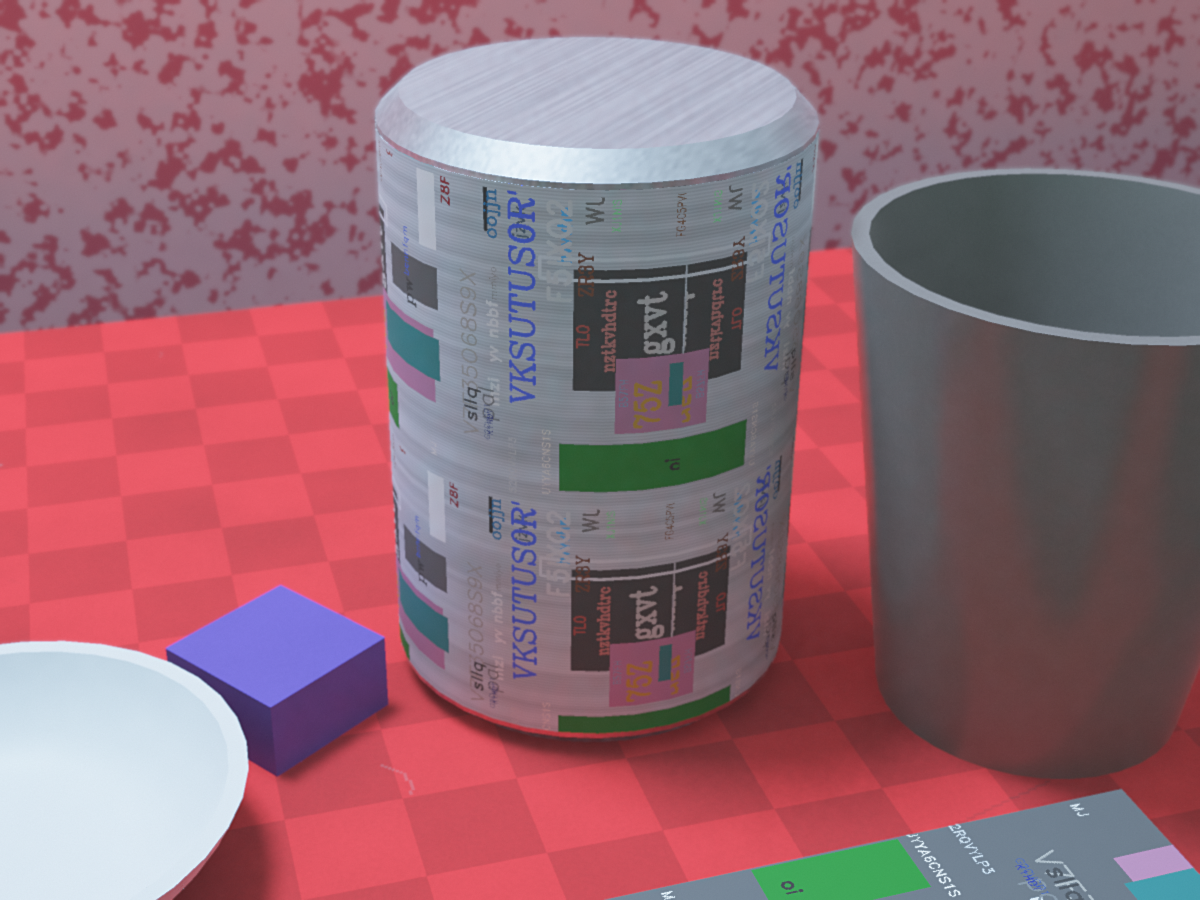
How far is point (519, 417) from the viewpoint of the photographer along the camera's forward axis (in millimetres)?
275

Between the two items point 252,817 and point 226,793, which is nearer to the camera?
point 226,793

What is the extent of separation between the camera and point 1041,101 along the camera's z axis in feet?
2.031

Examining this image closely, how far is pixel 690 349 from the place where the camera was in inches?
10.65

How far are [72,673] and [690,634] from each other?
0.107 m

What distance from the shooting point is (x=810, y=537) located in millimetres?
372

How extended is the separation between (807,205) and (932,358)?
3.5cm

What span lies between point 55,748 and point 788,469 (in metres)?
0.136

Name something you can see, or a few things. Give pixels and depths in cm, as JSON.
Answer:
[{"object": "can", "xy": [593, 375], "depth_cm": 26.9}, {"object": "block", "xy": [288, 674], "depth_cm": 29.9}]

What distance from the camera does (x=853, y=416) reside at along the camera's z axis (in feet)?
1.392

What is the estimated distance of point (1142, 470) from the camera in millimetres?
261

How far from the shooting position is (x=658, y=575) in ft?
0.946

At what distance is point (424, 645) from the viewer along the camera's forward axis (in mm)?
311

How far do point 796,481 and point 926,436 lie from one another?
0.394 feet

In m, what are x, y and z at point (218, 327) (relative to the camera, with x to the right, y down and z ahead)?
(-0.104, -0.033, 0.467)

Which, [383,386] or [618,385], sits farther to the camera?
[383,386]

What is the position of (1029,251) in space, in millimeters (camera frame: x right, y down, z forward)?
(80, -37, 321)

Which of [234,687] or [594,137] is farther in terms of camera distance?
[234,687]
